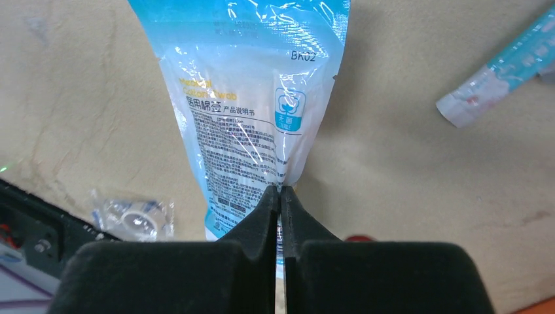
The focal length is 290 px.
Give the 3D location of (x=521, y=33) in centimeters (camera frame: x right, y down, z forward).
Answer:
(10.6, -5.7, 12.4)

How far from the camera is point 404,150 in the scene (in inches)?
6.61

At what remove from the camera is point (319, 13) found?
108 mm

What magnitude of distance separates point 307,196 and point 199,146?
8.3 centimetres

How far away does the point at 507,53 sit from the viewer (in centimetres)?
12.7

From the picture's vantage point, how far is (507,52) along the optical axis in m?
0.127

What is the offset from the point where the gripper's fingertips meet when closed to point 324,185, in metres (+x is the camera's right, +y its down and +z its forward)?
(0.030, 0.001, 0.045)

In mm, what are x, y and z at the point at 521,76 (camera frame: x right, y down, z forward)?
(110, -40, 130)

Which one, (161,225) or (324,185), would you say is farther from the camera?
(161,225)

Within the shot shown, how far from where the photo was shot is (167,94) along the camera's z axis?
18.4cm

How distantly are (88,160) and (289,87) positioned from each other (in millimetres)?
204

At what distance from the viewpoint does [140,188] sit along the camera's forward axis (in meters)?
0.239

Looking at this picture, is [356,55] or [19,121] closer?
[356,55]

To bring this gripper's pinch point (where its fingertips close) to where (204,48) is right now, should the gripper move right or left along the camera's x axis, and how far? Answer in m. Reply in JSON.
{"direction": "left", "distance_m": 0.034}

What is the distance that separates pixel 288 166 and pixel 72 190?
236 mm

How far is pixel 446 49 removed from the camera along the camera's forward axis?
0.445 feet

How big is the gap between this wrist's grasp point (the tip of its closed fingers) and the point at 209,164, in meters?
0.045

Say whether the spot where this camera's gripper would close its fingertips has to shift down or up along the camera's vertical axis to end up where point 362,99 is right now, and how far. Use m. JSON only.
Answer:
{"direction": "up", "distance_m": 0.050}

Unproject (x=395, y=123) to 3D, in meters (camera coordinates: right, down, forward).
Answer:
(0.064, -0.021, 0.161)

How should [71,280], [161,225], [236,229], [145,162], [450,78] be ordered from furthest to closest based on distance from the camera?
[161,225] > [145,162] > [450,78] > [236,229] > [71,280]

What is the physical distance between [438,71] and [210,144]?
124 mm

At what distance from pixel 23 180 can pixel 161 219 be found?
15.0 centimetres

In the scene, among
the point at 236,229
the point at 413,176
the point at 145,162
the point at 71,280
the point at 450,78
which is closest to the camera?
the point at 71,280

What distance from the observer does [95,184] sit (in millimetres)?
250

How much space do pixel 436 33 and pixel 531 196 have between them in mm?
114

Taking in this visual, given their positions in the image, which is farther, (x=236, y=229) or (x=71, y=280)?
(x=236, y=229)

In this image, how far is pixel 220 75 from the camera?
13.3cm
